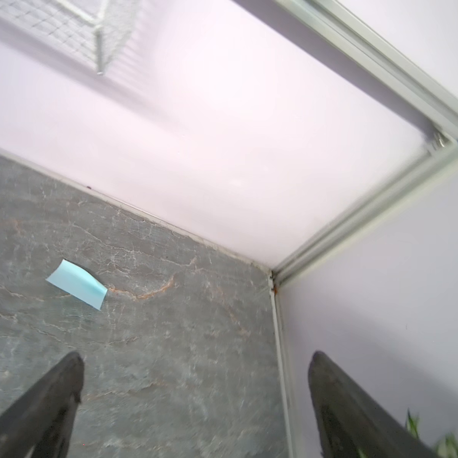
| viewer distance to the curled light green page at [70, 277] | 378 mm |
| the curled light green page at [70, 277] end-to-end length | 80 mm |
